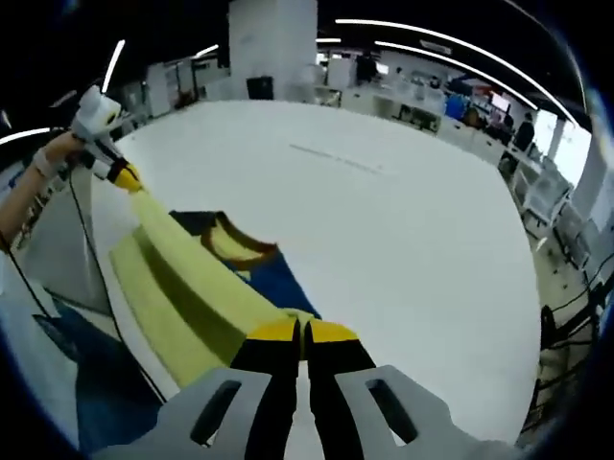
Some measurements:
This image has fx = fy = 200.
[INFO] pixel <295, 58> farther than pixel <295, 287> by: 1.961 metres
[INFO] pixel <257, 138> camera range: 0.606 metres
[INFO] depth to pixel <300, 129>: 0.664 metres
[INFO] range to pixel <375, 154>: 0.520 metres
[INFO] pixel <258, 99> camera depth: 2.303 metres
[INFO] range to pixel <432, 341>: 0.178 metres
